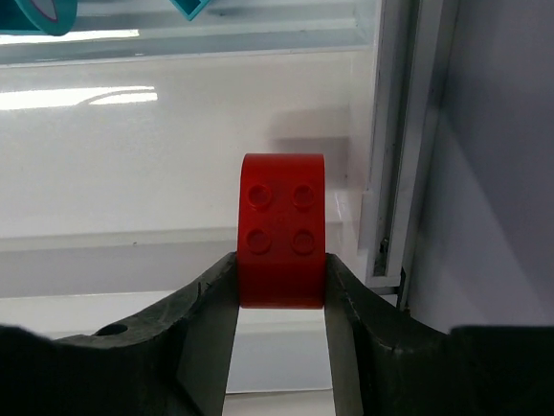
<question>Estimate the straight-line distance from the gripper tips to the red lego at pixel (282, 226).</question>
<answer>1.8 cm</answer>
